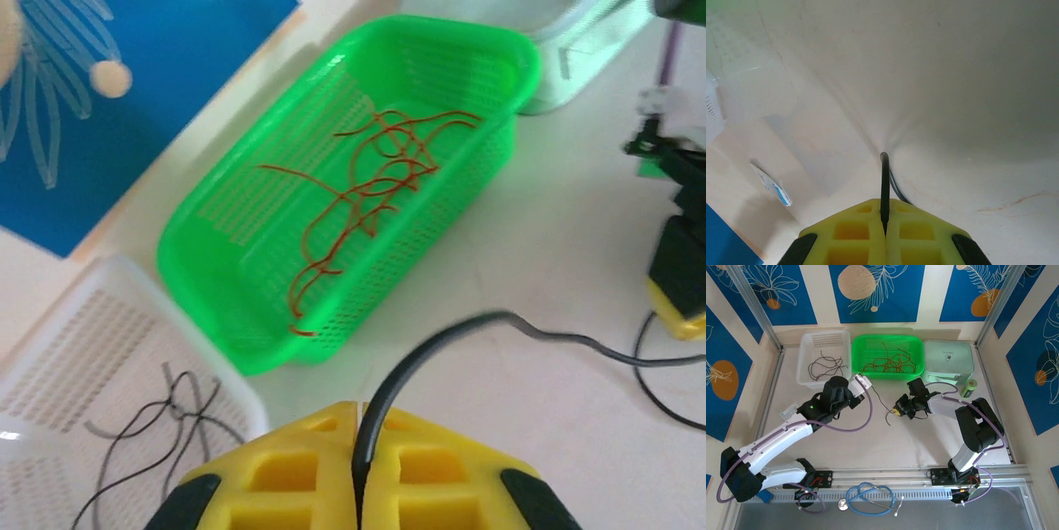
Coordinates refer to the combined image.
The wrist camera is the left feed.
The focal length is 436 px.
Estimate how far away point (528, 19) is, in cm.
37.4
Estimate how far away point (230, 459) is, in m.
0.068
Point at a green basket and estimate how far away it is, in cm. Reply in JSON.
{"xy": [210, 238], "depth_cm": 49.6}
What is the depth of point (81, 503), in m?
0.443
